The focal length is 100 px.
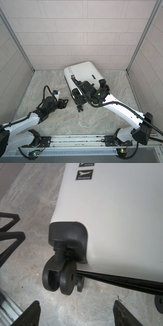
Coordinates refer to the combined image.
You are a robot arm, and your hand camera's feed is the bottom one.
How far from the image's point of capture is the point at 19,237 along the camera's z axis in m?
0.19

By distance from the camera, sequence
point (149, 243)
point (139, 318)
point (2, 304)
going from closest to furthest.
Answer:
point (149, 243) → point (139, 318) → point (2, 304)

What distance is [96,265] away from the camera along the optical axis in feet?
0.47

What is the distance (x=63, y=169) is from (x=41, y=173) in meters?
0.12

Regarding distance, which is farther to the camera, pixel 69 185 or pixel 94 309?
pixel 94 309

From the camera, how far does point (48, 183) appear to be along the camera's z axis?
0.49 meters

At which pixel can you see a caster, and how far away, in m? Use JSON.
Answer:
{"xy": [60, 277], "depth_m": 0.147}

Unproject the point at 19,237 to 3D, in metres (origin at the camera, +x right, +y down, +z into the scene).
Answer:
(-0.128, -0.013, 0.194)

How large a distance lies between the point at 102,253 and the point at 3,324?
46.5cm

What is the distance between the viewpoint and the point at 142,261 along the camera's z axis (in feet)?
0.40

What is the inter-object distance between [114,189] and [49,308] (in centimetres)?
37.7

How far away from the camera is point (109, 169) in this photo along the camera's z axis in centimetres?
17.0

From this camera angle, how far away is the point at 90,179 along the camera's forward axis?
170 mm

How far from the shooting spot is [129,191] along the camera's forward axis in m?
0.15

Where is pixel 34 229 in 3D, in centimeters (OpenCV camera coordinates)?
(-21.4, -6.3, 43.2)

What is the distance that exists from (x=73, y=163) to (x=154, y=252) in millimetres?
191

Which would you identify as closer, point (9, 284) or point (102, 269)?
point (102, 269)

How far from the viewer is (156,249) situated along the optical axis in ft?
0.40
